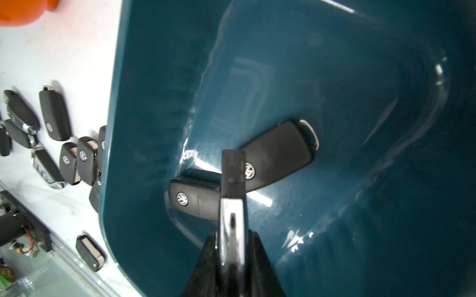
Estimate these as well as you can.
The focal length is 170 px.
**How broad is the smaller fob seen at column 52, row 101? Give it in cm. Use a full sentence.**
The span of the smaller fob seen at column 52, row 101 from edge to edge is 3.3 cm.

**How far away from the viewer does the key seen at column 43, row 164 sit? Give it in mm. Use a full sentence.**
From where the picture was taken, the key seen at column 43, row 164 is about 280 mm away.

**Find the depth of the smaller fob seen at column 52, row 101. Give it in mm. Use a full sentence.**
The camera is separated from the smaller fob seen at column 52, row 101 by 219 mm.

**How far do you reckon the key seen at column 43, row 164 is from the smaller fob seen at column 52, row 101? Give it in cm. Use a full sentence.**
The segment joining the key seen at column 43, row 164 and the smaller fob seen at column 52, row 101 has a length of 13.1 cm.

